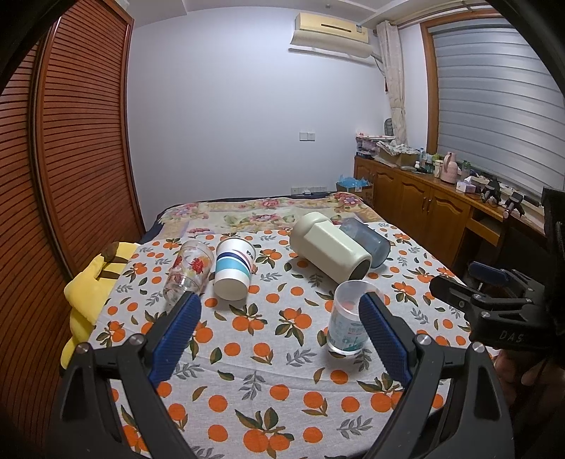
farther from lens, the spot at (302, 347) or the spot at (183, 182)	The spot at (183, 182)
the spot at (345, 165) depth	2.35 meters
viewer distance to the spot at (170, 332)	0.08 meters
